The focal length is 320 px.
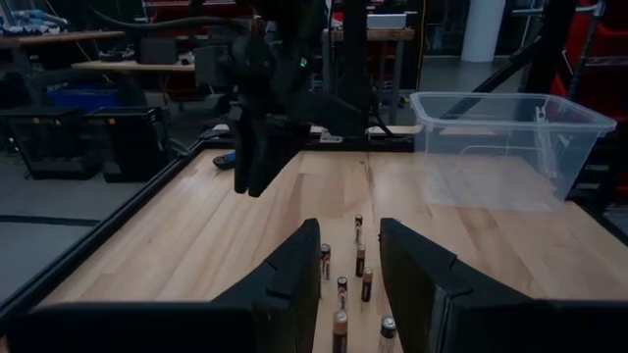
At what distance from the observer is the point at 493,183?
1.617ft

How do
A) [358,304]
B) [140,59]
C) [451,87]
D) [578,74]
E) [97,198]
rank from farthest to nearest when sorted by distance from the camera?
1. [451,87]
2. [140,59]
3. [97,198]
4. [578,74]
5. [358,304]

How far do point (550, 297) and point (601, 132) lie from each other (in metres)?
0.237

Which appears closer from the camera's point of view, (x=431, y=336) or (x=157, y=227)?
(x=431, y=336)

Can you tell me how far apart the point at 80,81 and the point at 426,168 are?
3661 millimetres

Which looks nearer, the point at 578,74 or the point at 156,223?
the point at 156,223

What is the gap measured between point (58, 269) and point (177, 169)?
297 mm

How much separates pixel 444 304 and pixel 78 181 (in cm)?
300.7

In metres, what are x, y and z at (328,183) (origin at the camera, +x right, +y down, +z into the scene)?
(0.023, 0.009, 0.597)

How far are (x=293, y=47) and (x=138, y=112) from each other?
234.7 cm

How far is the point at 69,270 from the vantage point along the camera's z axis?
15.80 inches

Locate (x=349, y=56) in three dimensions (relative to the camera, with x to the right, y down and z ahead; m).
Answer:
(0.064, -0.233, 0.600)

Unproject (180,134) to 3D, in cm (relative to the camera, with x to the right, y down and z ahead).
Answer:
(-134.5, -44.0, 313.3)

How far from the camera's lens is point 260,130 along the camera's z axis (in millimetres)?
291

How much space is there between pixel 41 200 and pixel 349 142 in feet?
8.133

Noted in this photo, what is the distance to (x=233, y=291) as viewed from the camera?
0.061 metres

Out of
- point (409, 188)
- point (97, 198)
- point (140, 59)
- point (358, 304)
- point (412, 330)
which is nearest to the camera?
point (412, 330)

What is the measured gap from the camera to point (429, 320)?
67 millimetres

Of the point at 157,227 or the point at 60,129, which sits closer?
the point at 157,227

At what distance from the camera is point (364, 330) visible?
1.060 feet

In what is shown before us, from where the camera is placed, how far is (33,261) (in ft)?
5.384

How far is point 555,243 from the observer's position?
43.3 cm

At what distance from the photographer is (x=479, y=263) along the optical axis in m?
0.403
